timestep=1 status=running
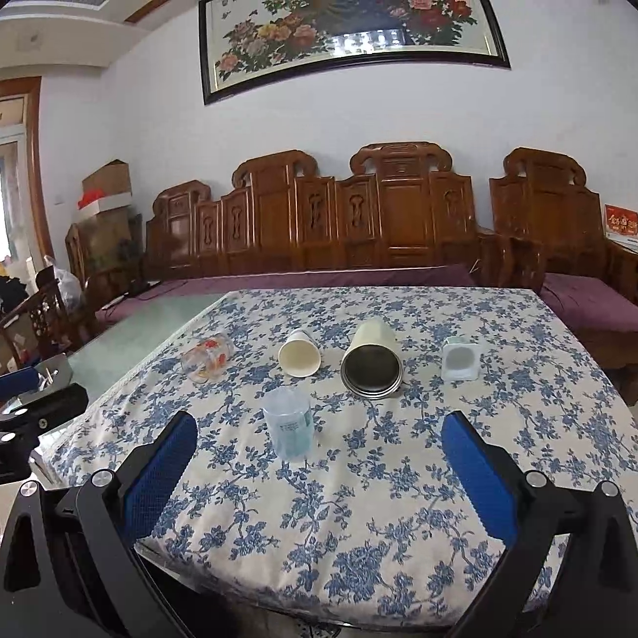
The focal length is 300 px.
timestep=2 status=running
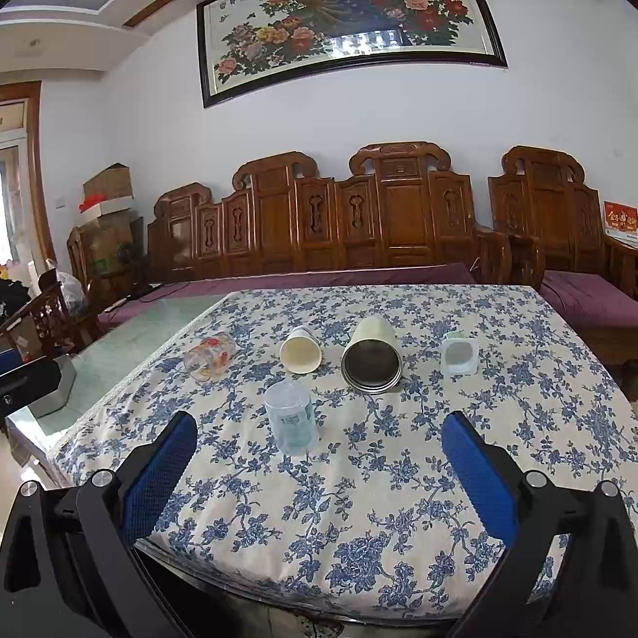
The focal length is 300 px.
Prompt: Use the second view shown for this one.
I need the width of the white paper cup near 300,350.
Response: roughly 7 centimeters

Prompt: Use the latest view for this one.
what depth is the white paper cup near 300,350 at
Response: roughly 52 centimeters

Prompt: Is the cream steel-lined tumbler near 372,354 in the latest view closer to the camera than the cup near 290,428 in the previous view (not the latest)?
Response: no

